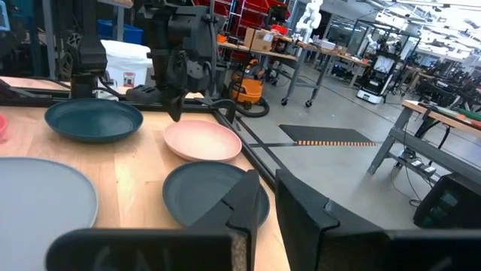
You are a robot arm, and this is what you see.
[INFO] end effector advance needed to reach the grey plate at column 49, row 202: 20 cm
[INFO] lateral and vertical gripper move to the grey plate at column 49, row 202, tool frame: left: 29 cm, then down: 16 cm
